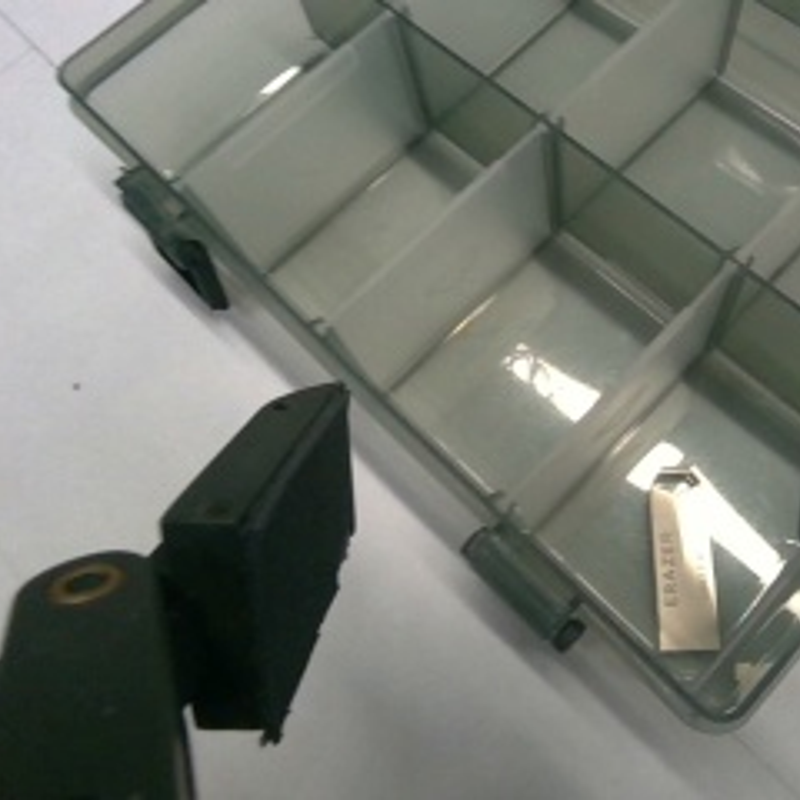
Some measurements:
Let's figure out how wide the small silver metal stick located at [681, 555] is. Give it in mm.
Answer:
Around 12 mm
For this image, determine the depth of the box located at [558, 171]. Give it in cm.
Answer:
Around 15.9 cm
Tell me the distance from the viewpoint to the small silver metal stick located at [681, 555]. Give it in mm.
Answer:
Around 153 mm
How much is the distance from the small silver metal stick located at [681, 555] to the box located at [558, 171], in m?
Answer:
Around 0.087 m
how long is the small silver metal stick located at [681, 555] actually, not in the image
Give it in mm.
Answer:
Around 38 mm
